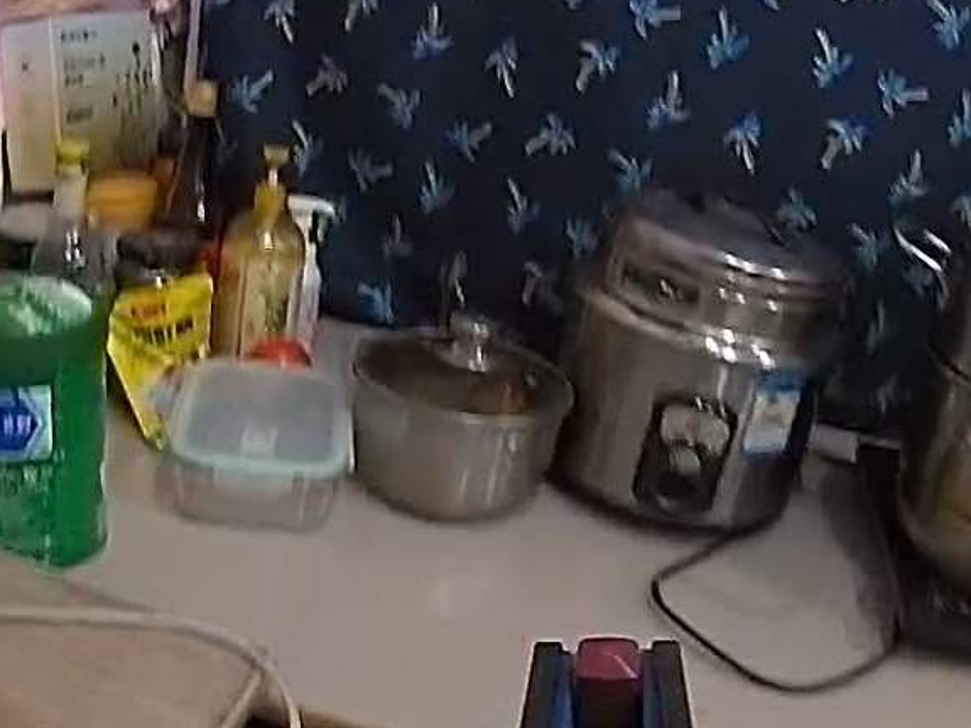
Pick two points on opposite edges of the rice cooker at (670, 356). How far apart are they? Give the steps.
Real span: about 22.3 cm
Edge pixels: (569, 331), (820, 394)
Apparent span = sqrt((820 - 569)^2 + (394 - 331)^2) = 259 px
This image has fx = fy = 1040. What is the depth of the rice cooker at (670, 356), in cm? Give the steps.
Depth = focal length * real span / apparent span = 1040 * 22.3 / 259 = 89.5 cm
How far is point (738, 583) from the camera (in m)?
0.869
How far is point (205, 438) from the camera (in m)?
0.757
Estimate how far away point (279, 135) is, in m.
1.123
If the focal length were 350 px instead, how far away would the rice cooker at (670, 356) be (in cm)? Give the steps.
Depth = focal length * real span / apparent span = 350 * 22.3 / 259 = 30.1 cm
